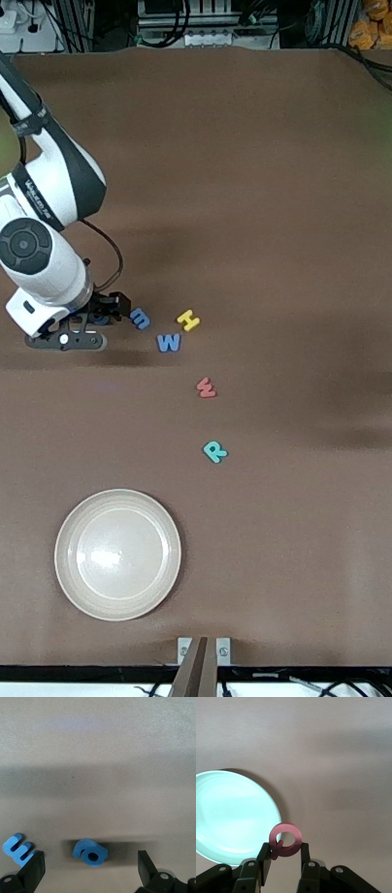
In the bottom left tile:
<question>what depth is the small blue letter at (x=90, y=852) at
Use mm.</question>
<answer>160 millimetres</answer>
<question>I want to know how far point (x=100, y=838) is from the camera. Use mm.</question>
<answer>164 millimetres</answer>
<question>What's the camera depth reading for point (x=85, y=751)? Use mm.</question>
<answer>143 millimetres</answer>
